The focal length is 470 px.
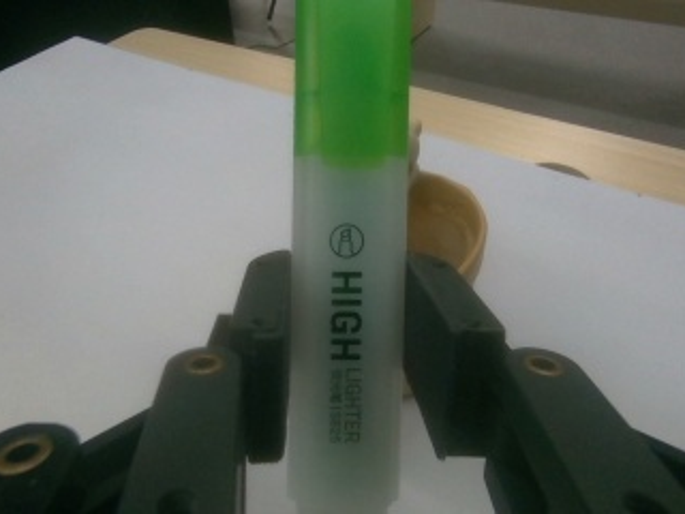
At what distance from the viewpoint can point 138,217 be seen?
31.1 centimetres

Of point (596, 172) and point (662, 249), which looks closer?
point (662, 249)

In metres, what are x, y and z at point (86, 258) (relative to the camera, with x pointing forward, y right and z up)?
(0.286, -0.165, -0.001)

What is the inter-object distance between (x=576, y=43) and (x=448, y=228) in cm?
207.5

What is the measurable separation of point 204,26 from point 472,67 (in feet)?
3.44

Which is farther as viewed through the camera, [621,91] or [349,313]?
[621,91]

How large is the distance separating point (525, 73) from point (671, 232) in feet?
5.50

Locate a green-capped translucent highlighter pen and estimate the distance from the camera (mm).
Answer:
(349, 247), 90 mm

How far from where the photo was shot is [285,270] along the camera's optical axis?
0.09 meters

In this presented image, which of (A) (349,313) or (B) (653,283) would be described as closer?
(A) (349,313)

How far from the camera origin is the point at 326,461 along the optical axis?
0.09 metres

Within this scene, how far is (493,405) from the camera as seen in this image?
0.08 metres

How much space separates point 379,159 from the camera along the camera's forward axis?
0.09m

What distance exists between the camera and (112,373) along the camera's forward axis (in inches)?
9.04

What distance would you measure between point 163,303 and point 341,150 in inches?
8.07

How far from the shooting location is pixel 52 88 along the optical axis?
0.44m

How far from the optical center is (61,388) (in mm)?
224

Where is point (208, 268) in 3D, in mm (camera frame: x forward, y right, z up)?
(276, -81, -7)
